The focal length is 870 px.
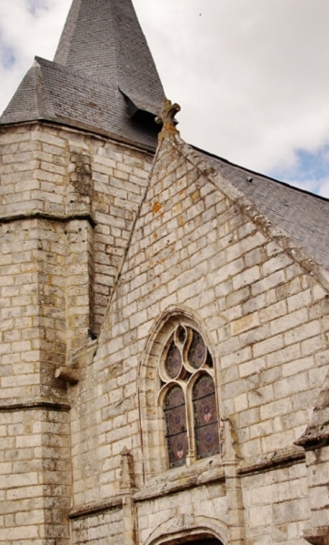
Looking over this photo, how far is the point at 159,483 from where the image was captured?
1172 centimetres

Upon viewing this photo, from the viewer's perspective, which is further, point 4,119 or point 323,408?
point 4,119

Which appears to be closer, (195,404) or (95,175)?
(195,404)

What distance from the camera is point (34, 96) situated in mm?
16416

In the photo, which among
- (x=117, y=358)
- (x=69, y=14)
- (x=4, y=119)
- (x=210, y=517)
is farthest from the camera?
(x=69, y=14)

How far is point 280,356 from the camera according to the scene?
400 inches

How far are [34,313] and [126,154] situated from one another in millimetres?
4197

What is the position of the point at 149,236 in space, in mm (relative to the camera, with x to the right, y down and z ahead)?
(-225, -544, 13127)

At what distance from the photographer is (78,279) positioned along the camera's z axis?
14794mm

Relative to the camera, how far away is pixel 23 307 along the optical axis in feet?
47.2

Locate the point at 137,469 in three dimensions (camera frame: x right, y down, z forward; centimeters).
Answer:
(-38, 279, 1225)

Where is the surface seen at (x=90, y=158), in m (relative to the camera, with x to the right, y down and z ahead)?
(-1.37, -2.10, 16.22)

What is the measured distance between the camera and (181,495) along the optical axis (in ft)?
37.0

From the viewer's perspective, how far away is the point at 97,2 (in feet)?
69.5

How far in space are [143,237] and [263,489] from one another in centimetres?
474

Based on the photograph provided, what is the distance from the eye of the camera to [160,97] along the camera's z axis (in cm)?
1948

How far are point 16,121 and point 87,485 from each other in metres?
6.62

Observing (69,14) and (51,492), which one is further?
(69,14)

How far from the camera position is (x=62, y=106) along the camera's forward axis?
16.6 metres

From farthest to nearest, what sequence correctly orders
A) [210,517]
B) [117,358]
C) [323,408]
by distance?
[117,358], [210,517], [323,408]

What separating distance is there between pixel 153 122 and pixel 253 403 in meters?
9.19

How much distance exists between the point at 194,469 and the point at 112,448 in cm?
204

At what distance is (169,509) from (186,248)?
354cm
